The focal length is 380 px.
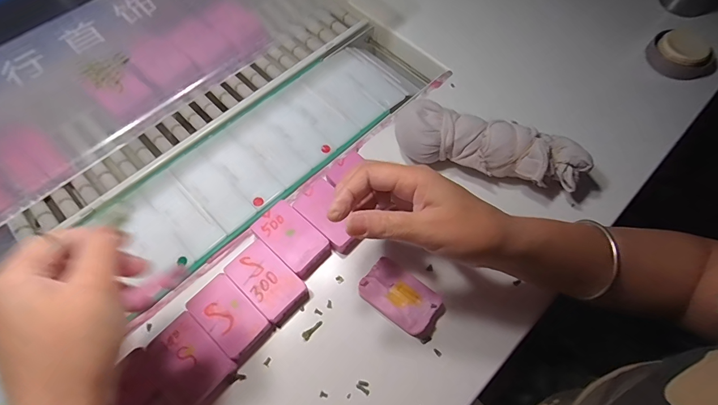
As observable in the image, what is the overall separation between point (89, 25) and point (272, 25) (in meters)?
0.220

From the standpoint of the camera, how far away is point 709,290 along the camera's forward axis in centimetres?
29.1

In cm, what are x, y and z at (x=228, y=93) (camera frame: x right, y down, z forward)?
(-16.5, -13.8, 48.3)

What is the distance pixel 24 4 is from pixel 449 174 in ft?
2.153

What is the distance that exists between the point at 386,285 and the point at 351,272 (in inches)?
1.45

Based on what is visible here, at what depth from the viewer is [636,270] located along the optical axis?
30.3 cm

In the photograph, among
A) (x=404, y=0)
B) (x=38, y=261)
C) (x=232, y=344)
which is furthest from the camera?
(x=404, y=0)

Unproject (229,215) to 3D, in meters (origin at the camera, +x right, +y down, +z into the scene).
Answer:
(-0.134, 0.014, 0.396)

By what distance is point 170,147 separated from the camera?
0.447 meters

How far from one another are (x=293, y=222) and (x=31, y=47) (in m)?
0.303

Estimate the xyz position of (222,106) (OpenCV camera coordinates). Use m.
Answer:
(-0.170, -0.119, 0.476)

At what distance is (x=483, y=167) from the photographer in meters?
0.390

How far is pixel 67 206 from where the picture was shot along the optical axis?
413mm

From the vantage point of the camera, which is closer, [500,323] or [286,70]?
[500,323]

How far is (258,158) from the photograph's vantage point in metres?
0.425

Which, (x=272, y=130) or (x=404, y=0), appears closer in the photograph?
(x=272, y=130)

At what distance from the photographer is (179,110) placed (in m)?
0.471

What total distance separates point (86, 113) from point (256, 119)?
0.184m

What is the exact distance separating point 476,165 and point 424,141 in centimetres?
5.9

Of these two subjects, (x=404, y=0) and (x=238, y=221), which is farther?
(x=404, y=0)

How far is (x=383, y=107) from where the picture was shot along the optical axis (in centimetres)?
45.9

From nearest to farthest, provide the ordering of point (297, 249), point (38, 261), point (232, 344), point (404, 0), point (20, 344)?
point (20, 344) → point (38, 261) → point (232, 344) → point (297, 249) → point (404, 0)

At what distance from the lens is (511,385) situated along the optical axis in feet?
1.302
